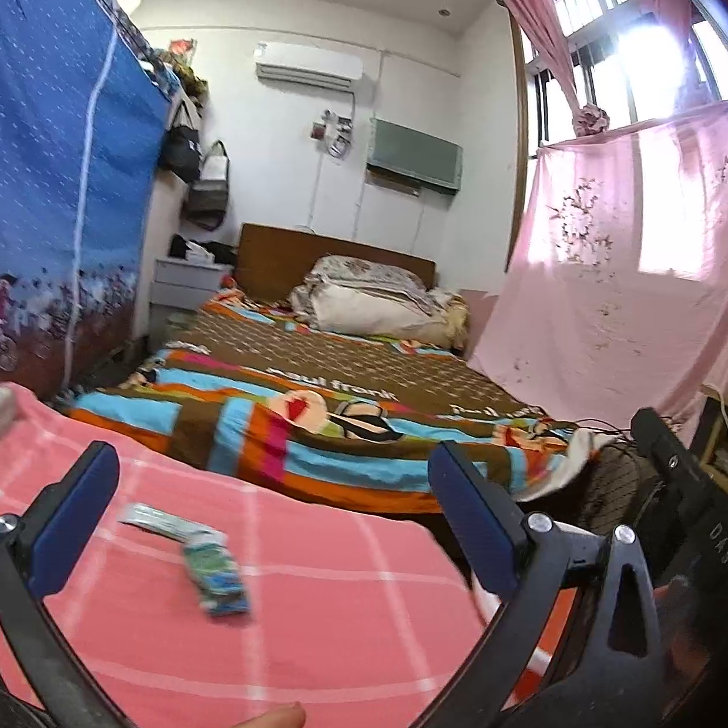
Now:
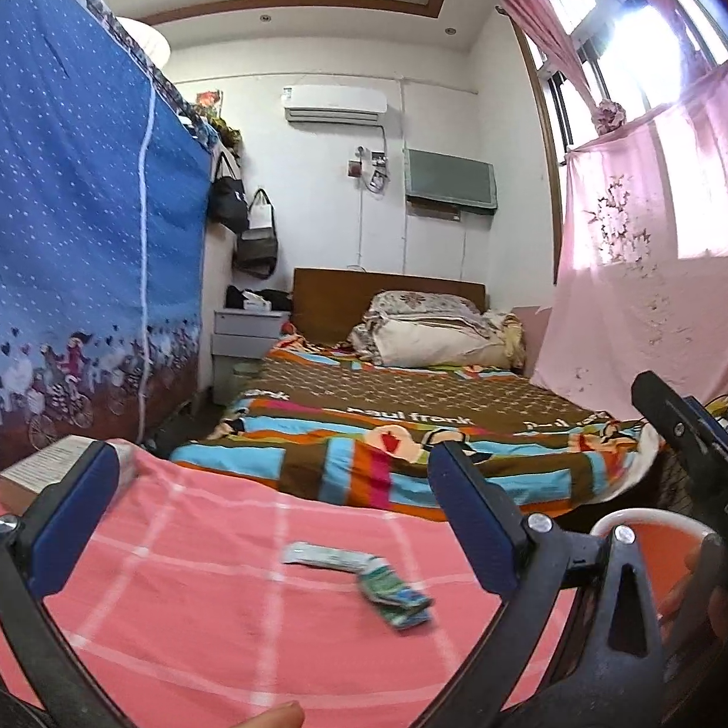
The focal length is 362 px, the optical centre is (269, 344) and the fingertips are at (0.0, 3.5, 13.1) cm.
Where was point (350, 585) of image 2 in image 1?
[177, 556]
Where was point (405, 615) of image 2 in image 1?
[217, 601]
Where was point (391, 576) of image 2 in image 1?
[219, 555]
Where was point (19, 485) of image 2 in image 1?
out of view
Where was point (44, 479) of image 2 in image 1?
out of view
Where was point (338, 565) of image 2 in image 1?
[172, 534]
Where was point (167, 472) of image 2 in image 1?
[41, 417]
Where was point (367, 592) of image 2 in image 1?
[187, 567]
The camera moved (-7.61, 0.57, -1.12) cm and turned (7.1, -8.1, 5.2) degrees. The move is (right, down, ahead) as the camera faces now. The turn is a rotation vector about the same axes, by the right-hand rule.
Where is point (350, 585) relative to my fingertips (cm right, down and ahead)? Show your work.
Same point in image 1: (177, 556)
Lens distortion: too large to triangulate
Depth: about 20.9 cm
Right of the camera: about 5.7 cm
Down from the camera: about 17.0 cm
Offset = (right, down, depth) - fingertips = (5.7, 17.0, 20.9) - (0.0, 3.5, 13.1) = (5.7, 13.5, 7.8) cm
Between the fingers? no
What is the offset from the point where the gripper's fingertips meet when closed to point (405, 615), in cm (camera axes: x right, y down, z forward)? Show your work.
Same point in image 1: (217, 601)
Lens distortion: too large to triangulate
Depth: about 16.3 cm
Right of the camera: about 8.3 cm
Down from the camera: about 16.6 cm
Offset = (right, down, depth) - fingertips = (8.3, 16.6, 16.3) - (0.0, 3.5, 13.1) = (8.3, 13.1, 3.2) cm
Between the fingers? no
